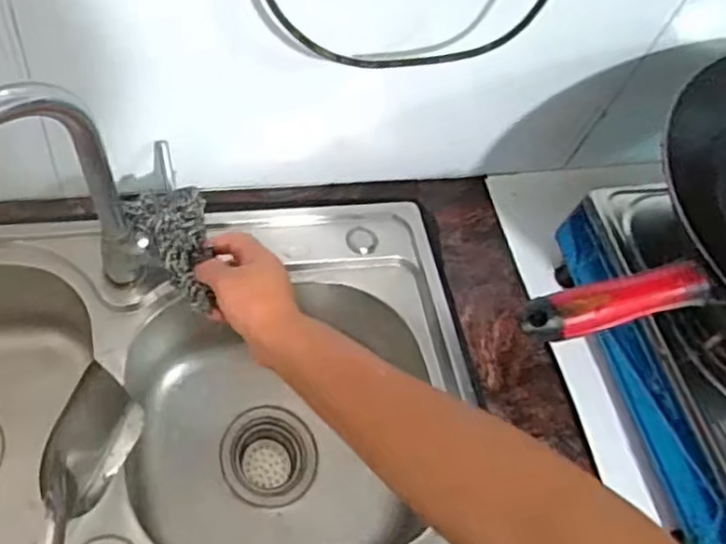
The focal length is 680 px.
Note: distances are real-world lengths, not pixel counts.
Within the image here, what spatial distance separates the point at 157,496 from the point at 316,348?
0.369 metres

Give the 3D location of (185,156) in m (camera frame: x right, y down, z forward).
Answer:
(-0.191, -0.125, 0.705)

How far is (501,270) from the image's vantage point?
786 millimetres

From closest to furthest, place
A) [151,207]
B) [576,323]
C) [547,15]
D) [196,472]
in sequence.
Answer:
[576,323] < [151,207] < [547,15] < [196,472]

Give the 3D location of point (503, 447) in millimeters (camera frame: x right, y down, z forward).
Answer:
(74, 95, 417)

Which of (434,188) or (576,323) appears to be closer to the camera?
(576,323)

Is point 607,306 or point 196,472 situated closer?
point 607,306

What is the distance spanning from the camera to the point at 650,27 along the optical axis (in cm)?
68.0

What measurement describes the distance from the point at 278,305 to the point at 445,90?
36.6 centimetres

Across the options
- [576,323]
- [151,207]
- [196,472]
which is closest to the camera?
[576,323]

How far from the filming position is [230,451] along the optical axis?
793 millimetres

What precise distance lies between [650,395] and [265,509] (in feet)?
1.311

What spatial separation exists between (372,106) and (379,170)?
0.080 m

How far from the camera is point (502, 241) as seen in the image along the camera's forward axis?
2.631 ft

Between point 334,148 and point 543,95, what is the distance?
0.753ft

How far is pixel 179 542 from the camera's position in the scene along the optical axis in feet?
2.418

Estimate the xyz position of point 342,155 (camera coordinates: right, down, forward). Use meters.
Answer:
(-0.025, -0.137, 0.783)

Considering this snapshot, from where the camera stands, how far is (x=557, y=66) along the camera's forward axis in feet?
2.382

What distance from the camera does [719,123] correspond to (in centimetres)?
63.7

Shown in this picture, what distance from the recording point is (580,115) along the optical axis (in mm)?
802

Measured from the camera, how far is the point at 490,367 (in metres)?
0.733

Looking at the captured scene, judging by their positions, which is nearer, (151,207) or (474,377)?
(151,207)

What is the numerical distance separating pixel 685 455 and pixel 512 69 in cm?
38.9
